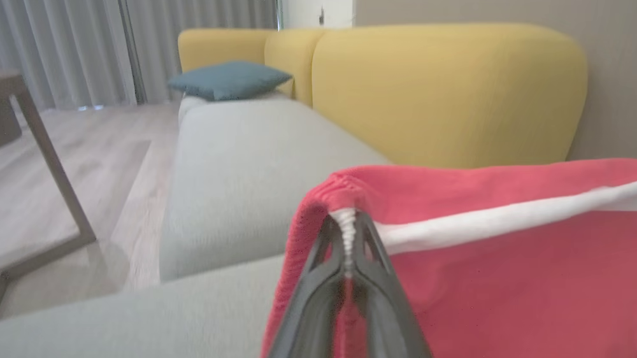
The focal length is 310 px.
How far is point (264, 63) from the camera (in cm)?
258.6
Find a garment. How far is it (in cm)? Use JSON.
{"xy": [511, 271], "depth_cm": 15.1}
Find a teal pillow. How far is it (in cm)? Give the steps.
Pixel: (229, 79)
Edges: (168, 84), (292, 77)
Span in pixels = sqrt((292 - 168)^2 + (84 - 77)^2) = 124 px
Real span: about 64.5 cm
Distance from the camera = focal length * real span / span in pixels = 310 * 64.5 / 124 = 161.2 cm
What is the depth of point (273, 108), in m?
1.308
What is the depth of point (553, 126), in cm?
65.6
